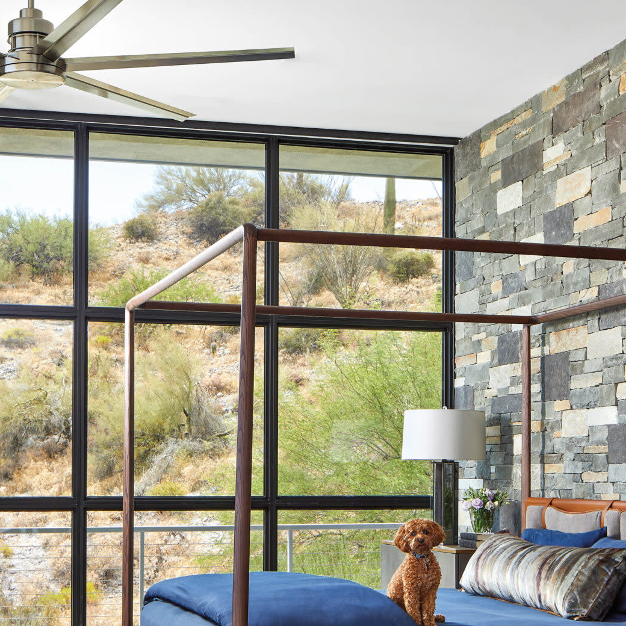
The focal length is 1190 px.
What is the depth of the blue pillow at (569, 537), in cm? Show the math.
Opposite edges: (522, 537), (606, 535)
Actual size ≈ 38.4 cm
Size in pixels = √((606 − 522)² + (537 − 535)²) = 84 px
Distance from the camera = focal length × actual size / size in pixels = 1190 × 38.4 / 84 = 544.0 cm
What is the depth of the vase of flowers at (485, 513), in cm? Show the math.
Opposite edges: (484, 486), (484, 533)
Actual size ≈ 25.7 cm
Size in pixels = 533 − 486 = 47 px
Distance from the camera = focal length × actual size / size in pixels = 1190 × 25.7 / 47 = 650.7 cm
